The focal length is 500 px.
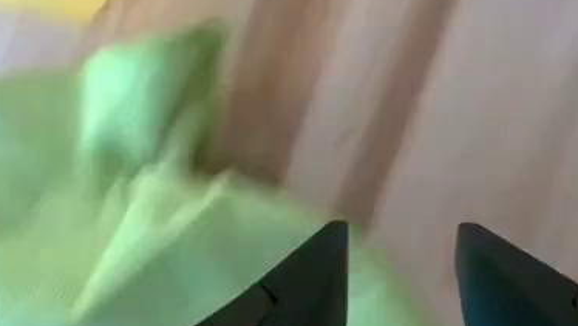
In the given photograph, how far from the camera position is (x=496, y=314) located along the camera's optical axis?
0.257ft

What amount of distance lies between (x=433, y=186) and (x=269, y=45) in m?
0.097

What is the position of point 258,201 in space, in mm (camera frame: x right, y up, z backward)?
(-12, -16, -211)

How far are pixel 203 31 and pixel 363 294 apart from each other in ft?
0.444

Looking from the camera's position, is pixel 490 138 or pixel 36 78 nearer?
pixel 490 138

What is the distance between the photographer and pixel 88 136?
0.774ft

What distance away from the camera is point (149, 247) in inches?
8.34

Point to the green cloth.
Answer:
(99, 234)

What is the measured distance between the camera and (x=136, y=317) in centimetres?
20.9

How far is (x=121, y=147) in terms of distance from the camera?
230 mm

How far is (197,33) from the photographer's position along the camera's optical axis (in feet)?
0.762

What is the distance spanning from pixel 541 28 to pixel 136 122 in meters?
0.172

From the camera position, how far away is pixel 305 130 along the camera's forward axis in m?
0.219

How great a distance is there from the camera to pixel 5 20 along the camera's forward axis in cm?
29.2

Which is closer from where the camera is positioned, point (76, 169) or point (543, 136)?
point (543, 136)

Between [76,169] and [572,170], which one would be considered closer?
[572,170]

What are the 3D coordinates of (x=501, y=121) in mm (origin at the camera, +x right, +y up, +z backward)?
(83, 16, -187)

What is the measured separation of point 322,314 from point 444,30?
6.28 inches
